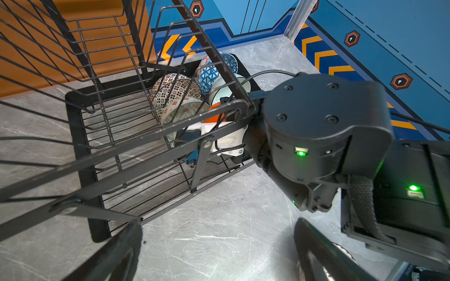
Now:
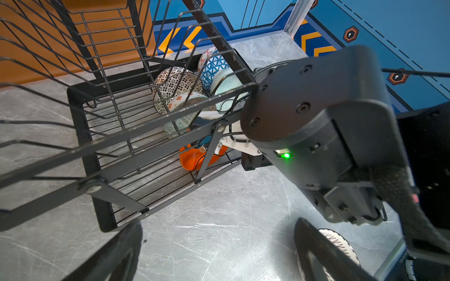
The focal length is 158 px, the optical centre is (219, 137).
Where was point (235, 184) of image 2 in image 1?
[235, 194]
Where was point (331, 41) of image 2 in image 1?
[332, 45]
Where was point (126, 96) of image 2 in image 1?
[122, 103]
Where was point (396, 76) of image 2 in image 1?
[399, 81]
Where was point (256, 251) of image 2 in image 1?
[257, 264]
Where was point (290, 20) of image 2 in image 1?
[290, 24]
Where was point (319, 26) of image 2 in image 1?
[319, 30]
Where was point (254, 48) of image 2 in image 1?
[254, 53]
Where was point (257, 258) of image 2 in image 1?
[257, 272]
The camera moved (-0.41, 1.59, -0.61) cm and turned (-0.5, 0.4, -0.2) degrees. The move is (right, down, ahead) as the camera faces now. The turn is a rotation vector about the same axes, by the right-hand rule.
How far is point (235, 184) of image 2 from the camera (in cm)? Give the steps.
Same point in image 1: (235, 194)
Lens distortion: small
Corrected for the turn = (235, 194) rotated by (0.5, -0.4, 0.2) degrees = (234, 192)
Disparity in y = 192 - 184 = 8 px, too small to triangulate
Estimated depth ≈ 36.2 cm
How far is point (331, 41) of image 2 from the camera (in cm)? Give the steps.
Same point in image 1: (332, 45)
Lens distortion: small, but non-square pixels can throw off triangulation
Estimated depth ≈ 60.3 cm
